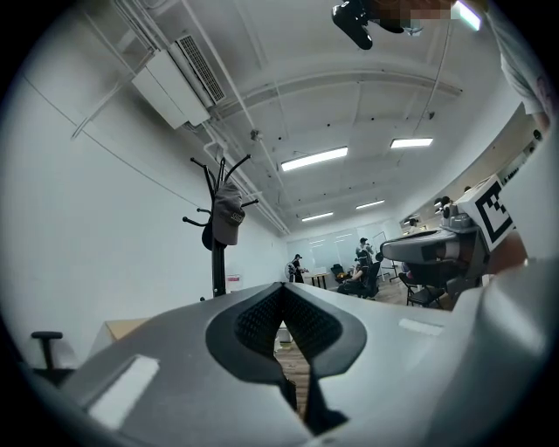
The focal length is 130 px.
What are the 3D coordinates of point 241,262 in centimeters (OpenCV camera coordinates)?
(-75.9, 81.6, 243.5)

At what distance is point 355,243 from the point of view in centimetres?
464.3

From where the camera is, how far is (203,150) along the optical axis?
6.330 ft

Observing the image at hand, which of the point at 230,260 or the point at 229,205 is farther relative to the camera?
the point at 230,260

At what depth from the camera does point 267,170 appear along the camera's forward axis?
11.031 ft

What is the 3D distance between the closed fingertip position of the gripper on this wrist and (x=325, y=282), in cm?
515.3

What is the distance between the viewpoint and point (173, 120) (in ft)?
3.482

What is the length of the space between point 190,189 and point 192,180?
0.167m

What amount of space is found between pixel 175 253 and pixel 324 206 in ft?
16.833

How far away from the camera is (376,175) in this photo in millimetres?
3887

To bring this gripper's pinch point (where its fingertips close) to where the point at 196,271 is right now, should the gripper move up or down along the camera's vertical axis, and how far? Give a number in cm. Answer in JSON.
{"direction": "down", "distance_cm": 59.0}

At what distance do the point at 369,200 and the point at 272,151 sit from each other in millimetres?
4470

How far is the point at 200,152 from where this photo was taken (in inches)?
73.36

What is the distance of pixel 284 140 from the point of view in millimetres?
2475

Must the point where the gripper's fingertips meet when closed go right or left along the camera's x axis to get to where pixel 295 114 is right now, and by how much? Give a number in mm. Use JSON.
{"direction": "right", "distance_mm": 253}

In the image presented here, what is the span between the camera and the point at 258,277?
2896 mm

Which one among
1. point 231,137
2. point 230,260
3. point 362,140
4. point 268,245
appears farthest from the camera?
point 268,245

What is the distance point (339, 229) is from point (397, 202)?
2.979m

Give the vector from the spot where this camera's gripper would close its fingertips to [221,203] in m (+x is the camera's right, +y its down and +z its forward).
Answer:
(-0.219, -0.112, 0.336)

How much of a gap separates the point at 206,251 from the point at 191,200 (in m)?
0.735

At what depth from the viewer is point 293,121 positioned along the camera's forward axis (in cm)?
207.5

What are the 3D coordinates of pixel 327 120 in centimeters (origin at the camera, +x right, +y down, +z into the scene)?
(89.7, -190.9, 207.6)

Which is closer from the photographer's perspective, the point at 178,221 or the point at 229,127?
the point at 178,221

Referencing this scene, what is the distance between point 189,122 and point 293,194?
3573 millimetres

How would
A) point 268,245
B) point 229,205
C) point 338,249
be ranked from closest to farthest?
point 229,205, point 268,245, point 338,249

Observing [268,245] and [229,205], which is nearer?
[229,205]

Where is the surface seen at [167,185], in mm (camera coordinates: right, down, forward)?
(-1325, -407, 1239)
